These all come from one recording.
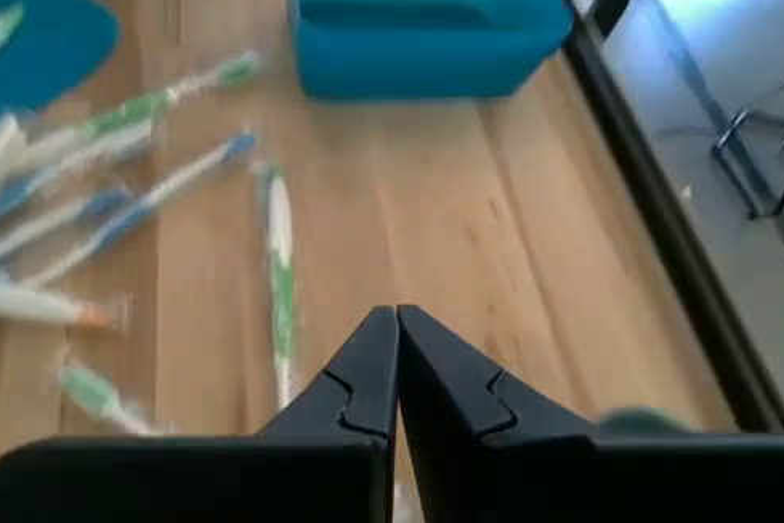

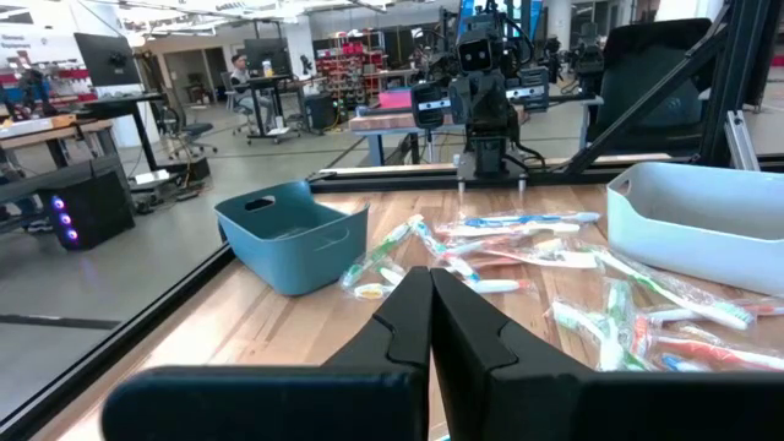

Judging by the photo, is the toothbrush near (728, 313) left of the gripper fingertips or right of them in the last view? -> right
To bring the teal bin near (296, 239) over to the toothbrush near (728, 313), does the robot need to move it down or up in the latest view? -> down
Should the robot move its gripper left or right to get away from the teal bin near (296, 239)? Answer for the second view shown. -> right
